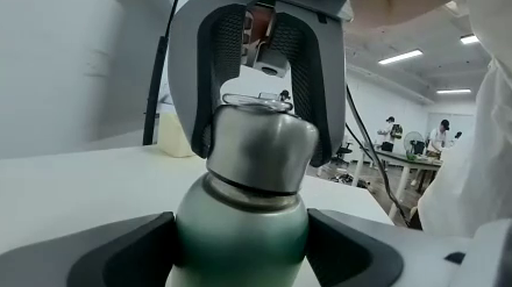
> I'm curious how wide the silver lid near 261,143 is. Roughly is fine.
Maybe 5 cm.
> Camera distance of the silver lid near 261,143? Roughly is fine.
The silver lid near 261,143 sits about 8 cm away.
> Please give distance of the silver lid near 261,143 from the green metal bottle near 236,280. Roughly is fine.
I'd say 7 cm.
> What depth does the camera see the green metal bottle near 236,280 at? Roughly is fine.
The depth is 7 cm.
